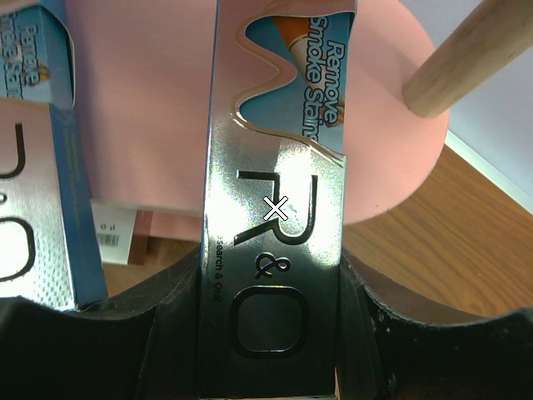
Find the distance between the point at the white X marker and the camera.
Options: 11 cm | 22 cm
11 cm
